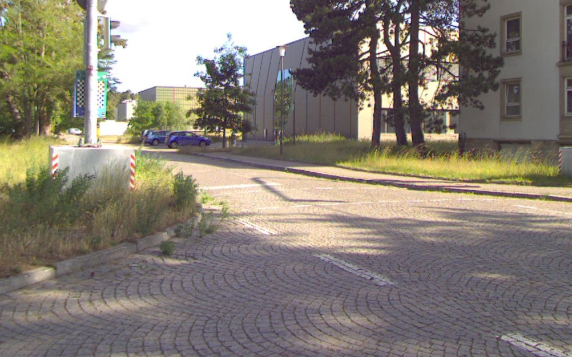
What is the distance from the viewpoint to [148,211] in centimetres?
806

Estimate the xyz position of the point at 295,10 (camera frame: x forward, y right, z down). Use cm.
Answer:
(3267, 59, -960)

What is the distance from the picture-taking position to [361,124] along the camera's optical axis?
151ft

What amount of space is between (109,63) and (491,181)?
29109 mm

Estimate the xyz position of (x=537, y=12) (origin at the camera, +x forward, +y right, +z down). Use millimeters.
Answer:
(29062, 13137, -8348)

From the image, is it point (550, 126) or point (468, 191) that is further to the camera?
point (550, 126)

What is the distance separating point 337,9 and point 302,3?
2110mm

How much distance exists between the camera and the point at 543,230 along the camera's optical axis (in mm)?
8241

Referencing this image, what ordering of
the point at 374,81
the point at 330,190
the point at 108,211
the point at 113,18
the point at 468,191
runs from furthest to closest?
the point at 374,81 > the point at 468,191 > the point at 330,190 > the point at 113,18 > the point at 108,211

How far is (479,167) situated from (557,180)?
7.64ft

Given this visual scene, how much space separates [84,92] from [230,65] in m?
28.3

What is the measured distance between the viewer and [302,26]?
3161 cm

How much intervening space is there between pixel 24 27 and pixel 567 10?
37.0 m

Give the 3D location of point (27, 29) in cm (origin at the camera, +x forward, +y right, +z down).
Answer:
(4095, -1946, -1079)

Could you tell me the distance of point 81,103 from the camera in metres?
10.4

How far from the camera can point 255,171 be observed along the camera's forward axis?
717 inches

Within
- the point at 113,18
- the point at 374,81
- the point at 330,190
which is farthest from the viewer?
the point at 374,81

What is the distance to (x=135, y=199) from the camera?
7522 millimetres

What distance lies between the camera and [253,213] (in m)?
9.70

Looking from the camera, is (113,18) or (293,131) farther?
(293,131)

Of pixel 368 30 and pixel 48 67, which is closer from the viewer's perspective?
pixel 368 30

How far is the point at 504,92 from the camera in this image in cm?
3211

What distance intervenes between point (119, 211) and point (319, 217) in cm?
328
